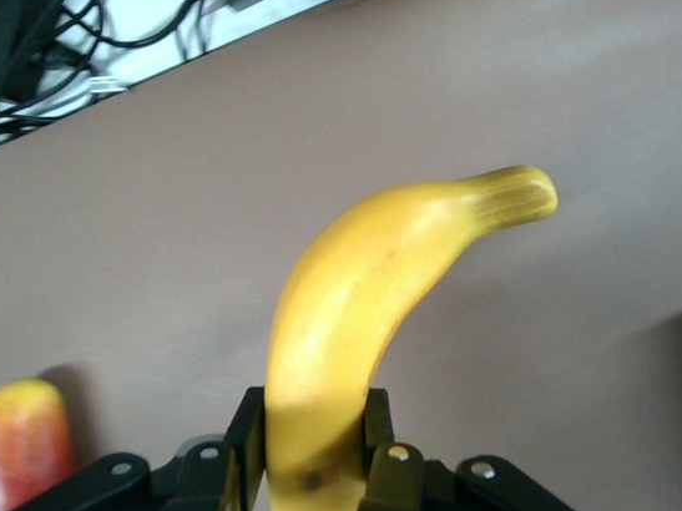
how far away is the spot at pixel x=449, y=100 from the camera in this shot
0.335 meters.
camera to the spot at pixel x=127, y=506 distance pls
0.105 meters.
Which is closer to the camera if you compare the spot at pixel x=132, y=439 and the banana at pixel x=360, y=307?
The banana at pixel x=360, y=307.
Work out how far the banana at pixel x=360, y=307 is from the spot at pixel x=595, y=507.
0.284 meters.
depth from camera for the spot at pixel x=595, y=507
0.313 meters.
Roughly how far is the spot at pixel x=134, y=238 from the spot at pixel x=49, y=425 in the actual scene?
0.131 meters.
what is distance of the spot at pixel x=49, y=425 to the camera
0.305 meters.
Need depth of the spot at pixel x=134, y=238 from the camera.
0.343 meters.
